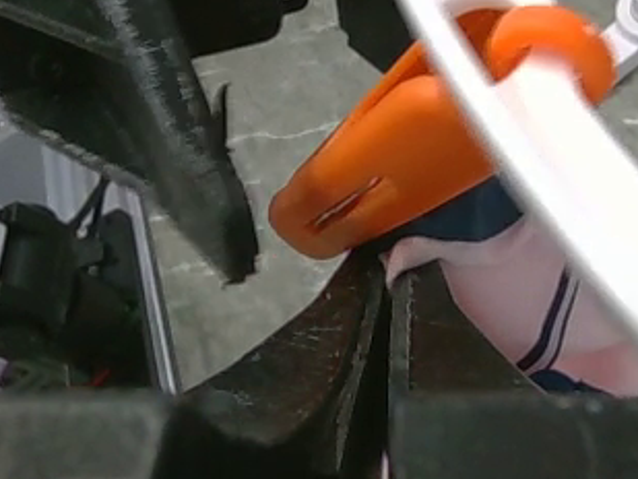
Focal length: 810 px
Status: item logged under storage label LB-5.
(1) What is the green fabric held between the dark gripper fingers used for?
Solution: The fabric at the gripper fingers is pale pink rather than green, and its use isn't clear from the photo.
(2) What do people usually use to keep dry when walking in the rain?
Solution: An umbrella or raincoat
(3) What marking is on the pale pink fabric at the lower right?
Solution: The pink fabric has dark navy stripes running along it.
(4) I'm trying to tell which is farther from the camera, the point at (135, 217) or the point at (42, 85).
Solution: the point at (135, 217)
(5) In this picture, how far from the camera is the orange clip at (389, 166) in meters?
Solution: 0.123 m
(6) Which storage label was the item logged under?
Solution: LB-5
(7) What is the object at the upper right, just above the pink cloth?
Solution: It is an orange plastic clip.
